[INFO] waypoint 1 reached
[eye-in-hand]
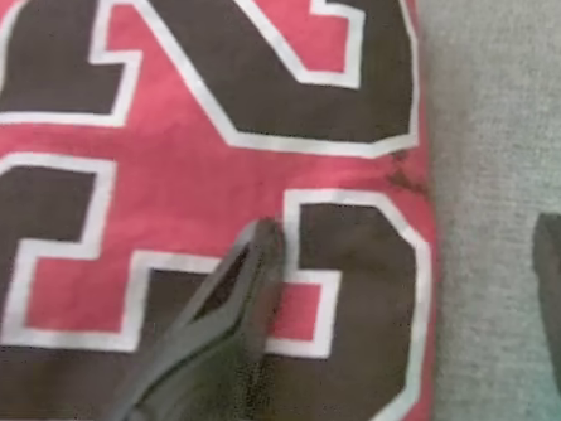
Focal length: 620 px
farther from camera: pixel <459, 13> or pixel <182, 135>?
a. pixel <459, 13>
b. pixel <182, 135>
a.
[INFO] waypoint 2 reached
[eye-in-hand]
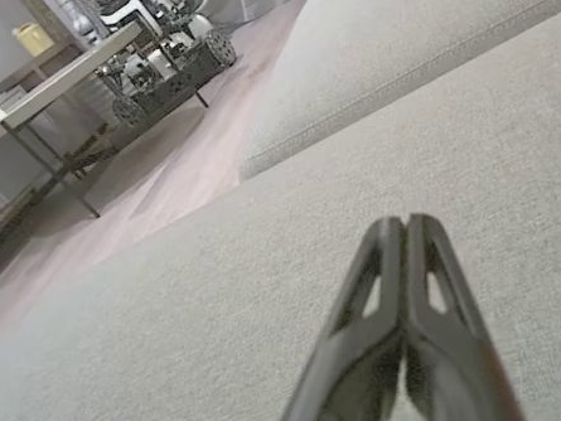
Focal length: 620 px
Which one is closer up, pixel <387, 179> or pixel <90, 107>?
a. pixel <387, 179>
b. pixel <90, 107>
a.
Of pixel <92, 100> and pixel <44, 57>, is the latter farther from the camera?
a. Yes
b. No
b.
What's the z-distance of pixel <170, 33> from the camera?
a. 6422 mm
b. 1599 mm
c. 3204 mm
c.
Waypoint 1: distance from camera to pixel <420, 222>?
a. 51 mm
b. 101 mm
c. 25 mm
b.
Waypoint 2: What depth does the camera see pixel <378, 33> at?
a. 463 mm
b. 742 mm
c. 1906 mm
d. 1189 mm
b.
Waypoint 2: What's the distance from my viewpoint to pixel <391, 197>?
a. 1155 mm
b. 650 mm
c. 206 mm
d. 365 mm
d.
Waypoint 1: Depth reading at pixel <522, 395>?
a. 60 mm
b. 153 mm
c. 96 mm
c.
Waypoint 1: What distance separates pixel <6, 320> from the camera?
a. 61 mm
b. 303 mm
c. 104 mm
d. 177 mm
c.
